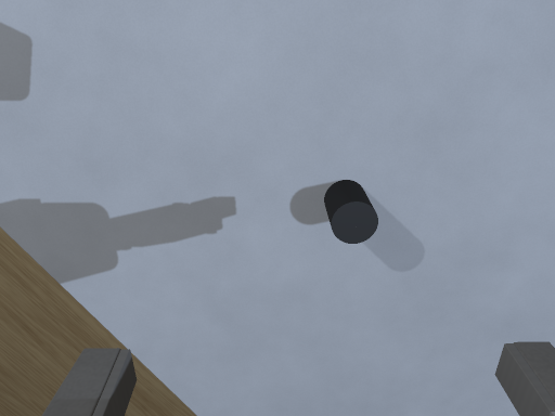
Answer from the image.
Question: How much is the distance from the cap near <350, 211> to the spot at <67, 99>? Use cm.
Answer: 14.5 centimeters

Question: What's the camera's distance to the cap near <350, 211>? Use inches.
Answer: I'd estimate 7.7 inches.

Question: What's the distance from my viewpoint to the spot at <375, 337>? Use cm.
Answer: About 26.3 centimeters from the camera.

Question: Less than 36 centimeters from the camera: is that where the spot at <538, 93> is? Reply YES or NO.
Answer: YES

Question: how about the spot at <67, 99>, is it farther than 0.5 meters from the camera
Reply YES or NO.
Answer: NO

